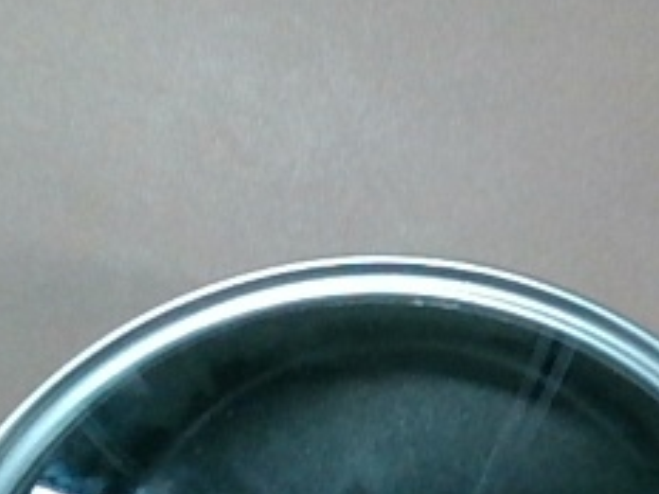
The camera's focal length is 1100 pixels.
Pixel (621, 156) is 0.0 cm above the table.
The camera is 28.0 cm above the table.
